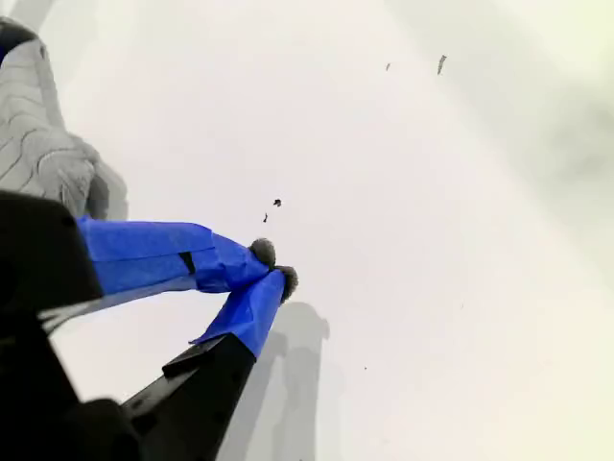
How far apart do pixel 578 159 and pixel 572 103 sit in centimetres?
2.2

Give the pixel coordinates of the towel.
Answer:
(43, 144)

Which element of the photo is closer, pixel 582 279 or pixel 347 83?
pixel 582 279

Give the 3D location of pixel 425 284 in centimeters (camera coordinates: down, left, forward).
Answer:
(1.9, -3.9, 14.7)

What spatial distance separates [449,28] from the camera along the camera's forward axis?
7.17 inches

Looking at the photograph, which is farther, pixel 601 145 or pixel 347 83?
pixel 347 83

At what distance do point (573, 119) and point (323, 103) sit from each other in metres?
0.098

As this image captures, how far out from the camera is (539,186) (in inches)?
5.69

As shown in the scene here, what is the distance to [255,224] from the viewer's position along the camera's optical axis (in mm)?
185

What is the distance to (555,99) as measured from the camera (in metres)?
0.153

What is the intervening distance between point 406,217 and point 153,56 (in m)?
0.188

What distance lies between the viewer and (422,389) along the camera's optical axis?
0.445ft

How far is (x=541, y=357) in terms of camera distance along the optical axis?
12.7 cm

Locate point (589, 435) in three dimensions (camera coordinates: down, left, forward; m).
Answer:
(0.055, -0.075, 0.116)

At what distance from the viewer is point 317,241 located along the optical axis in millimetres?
170

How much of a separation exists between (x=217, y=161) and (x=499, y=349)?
0.144 meters

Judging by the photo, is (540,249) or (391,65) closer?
(540,249)

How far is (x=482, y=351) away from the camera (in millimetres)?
133
